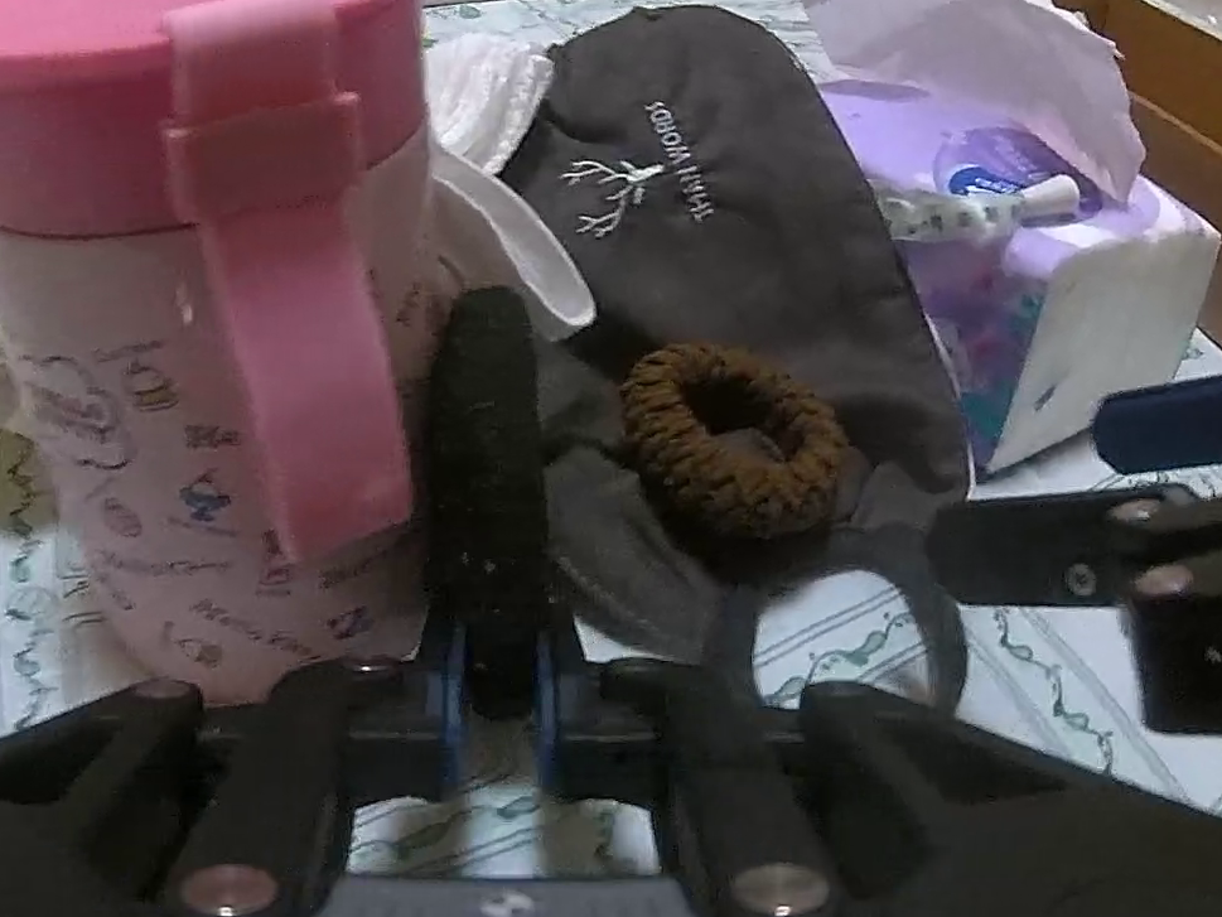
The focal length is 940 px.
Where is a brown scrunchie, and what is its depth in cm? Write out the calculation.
Location: (738, 450)
Edges: (623, 416), (840, 468)
Apparent span = sqrt((840 - 623)^2 + (468 - 416)^2) = 223 px
Actual span: about 4.7 cm
Distance = focal length * actual span / apparent span = 940 * 4.7 / 223 = 19.8 cm
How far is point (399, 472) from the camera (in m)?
0.137
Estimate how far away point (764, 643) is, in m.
0.189
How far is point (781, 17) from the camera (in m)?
0.575
